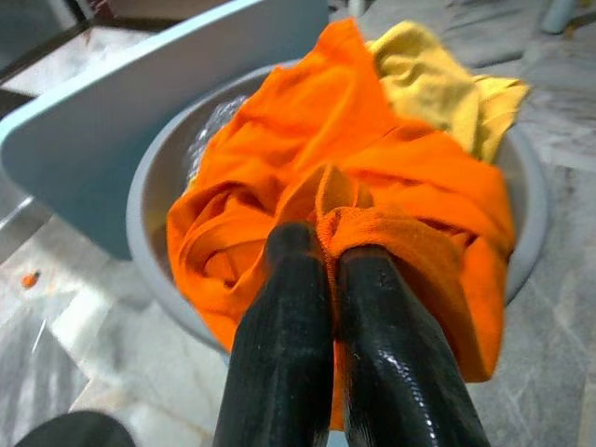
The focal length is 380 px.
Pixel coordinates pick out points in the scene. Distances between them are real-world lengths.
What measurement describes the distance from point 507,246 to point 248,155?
17.7cm

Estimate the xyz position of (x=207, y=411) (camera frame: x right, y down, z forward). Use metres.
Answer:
(-0.180, 0.367, 0.734)

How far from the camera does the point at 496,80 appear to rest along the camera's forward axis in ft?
1.069

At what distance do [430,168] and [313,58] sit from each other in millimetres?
138

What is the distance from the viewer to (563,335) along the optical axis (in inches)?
29.37

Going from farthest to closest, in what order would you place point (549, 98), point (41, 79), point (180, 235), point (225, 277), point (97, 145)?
1. point (549, 98)
2. point (41, 79)
3. point (97, 145)
4. point (180, 235)
5. point (225, 277)

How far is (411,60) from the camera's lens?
0.978ft

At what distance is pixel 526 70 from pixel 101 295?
145.1cm

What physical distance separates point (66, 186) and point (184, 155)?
0.353 ft

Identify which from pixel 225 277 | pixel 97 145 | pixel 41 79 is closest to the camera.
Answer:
pixel 225 277

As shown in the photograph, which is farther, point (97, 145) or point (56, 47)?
point (56, 47)

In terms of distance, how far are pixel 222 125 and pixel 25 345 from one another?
820 millimetres

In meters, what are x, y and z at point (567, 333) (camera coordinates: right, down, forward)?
(0.537, 0.220, 0.748)

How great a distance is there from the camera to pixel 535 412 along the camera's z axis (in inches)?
26.66

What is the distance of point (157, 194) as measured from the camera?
31.9cm

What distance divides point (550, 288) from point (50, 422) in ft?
3.490

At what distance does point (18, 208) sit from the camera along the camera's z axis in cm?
98.9

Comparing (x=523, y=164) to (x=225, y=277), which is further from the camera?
(x=523, y=164)

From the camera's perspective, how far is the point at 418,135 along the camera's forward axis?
10.28 inches

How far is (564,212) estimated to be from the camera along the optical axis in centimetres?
91.0

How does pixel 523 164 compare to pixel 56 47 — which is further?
pixel 56 47

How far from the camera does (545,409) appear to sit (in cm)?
67.8

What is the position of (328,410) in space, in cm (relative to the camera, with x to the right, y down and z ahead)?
(0.5, 3.1, 6.3)
